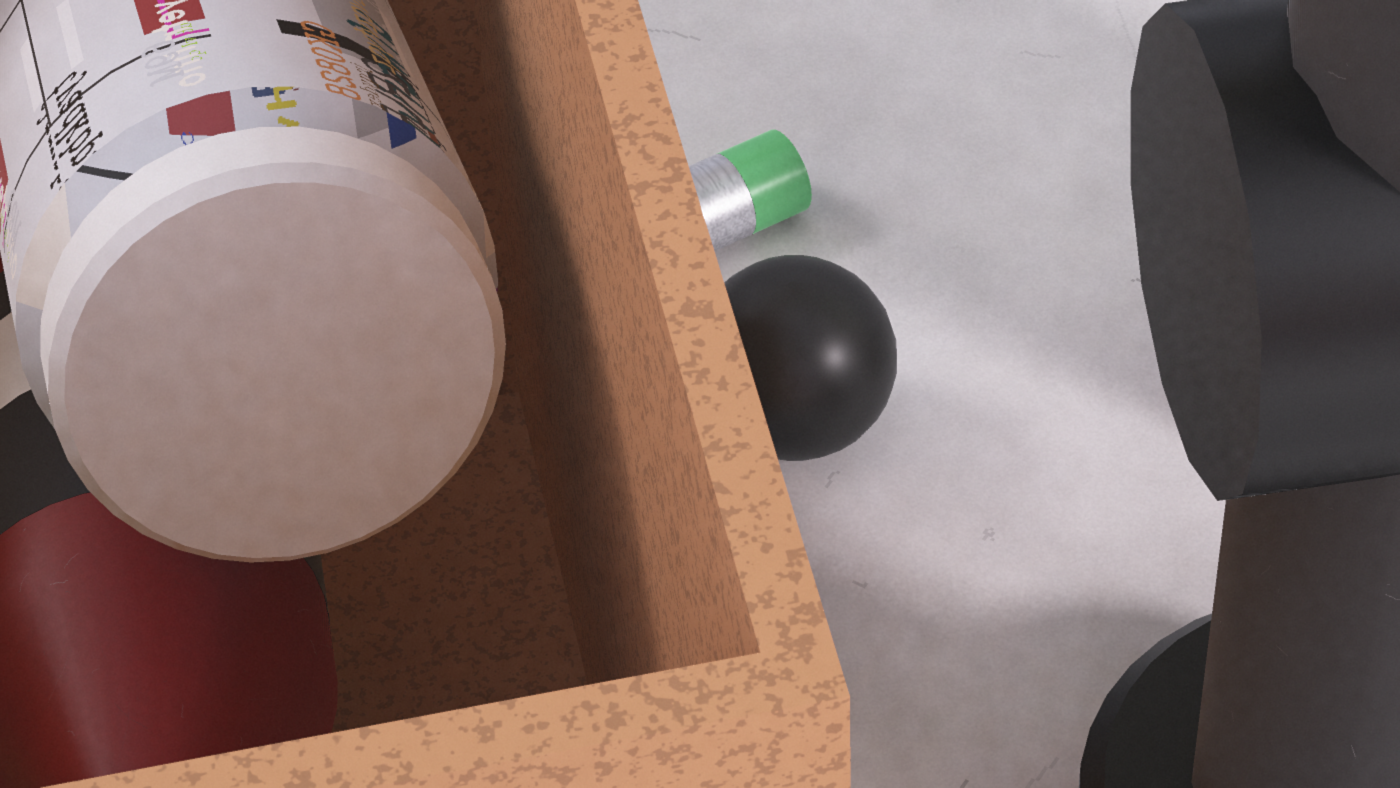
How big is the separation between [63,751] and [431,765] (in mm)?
158

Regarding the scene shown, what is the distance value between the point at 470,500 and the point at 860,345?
0.082 meters

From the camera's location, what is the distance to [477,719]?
0.333 meters

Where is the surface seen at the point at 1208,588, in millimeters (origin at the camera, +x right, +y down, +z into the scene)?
(96, 37, 624)

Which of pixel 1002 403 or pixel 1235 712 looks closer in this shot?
pixel 1235 712

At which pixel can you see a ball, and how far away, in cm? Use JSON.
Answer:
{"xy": [814, 352], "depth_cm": 62.1}

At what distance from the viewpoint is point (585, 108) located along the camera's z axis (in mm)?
419

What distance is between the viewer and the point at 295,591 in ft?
1.633

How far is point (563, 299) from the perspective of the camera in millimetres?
508

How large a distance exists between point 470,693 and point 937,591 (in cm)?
9.0

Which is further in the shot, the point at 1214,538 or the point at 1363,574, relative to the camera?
the point at 1214,538

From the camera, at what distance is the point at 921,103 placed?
0.719m

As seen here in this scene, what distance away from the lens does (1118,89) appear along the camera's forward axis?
0.720m

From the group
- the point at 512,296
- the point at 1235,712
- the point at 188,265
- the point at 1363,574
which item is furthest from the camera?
the point at 512,296

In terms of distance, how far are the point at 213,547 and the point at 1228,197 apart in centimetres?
15.0

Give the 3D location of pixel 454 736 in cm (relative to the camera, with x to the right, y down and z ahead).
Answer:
(-2.5, 3.4, 33.2)

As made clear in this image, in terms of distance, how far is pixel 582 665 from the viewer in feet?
2.012

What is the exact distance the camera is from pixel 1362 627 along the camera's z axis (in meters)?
0.480
